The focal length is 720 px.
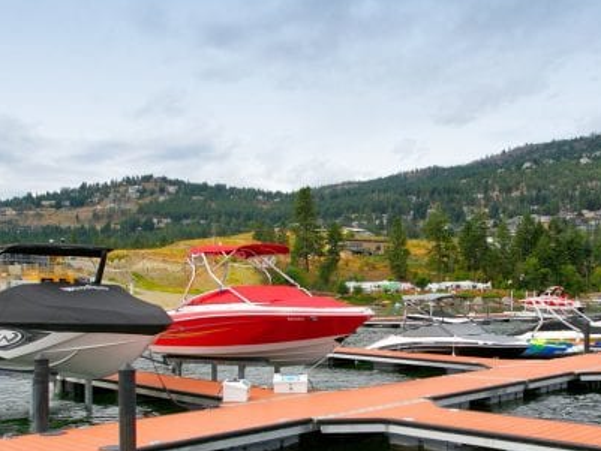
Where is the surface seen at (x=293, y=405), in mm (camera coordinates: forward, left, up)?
(13809, 117, -3575)

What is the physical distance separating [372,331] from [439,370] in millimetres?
20791

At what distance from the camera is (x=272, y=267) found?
55.2ft

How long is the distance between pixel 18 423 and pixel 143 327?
606 centimetres

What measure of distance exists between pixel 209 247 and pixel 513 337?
14.9 metres

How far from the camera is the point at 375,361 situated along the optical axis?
1011 inches

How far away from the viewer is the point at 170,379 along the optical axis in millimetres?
18511

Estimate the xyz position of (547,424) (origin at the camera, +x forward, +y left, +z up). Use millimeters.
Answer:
(11409, -4155, -3359)

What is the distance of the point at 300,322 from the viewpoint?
15.3m

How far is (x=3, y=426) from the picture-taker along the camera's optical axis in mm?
15497

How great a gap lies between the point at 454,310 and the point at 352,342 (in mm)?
39746

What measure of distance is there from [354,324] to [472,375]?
4033mm

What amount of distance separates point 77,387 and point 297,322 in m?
9.60

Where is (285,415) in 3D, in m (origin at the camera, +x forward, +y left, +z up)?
(12.57, 0.24, -3.44)

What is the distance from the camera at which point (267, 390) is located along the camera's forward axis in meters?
16.6

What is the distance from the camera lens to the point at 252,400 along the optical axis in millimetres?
14918

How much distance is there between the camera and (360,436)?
43.3 feet

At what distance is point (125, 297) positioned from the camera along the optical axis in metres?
12.6
